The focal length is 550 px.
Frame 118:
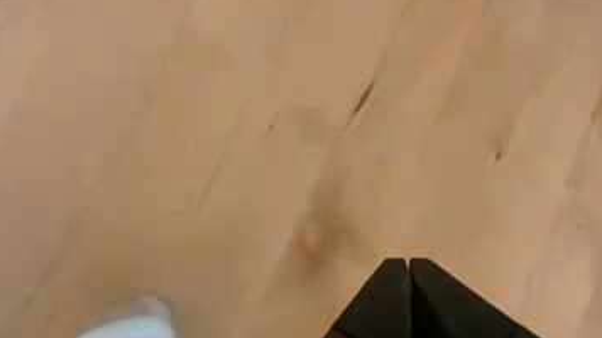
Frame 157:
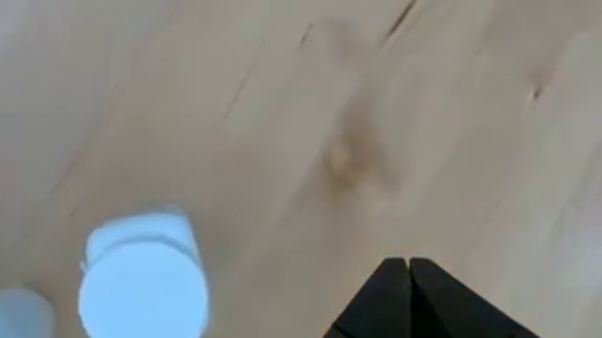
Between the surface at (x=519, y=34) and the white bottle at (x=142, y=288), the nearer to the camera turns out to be the white bottle at (x=142, y=288).
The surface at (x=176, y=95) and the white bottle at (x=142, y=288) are 11 centimeters apart.
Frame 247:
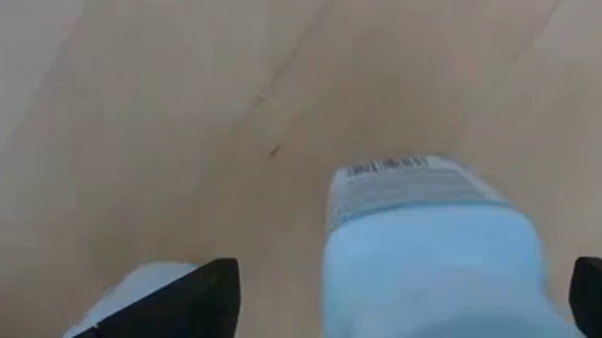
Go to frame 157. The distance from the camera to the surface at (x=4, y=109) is 25 centimeters.
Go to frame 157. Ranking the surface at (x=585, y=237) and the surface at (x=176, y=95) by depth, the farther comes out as the surface at (x=585, y=237).
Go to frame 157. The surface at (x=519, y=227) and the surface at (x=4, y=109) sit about 26 centimeters from each other.
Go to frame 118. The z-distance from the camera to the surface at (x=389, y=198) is 30 centimeters.
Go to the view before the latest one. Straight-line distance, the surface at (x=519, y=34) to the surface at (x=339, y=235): 15 centimeters.
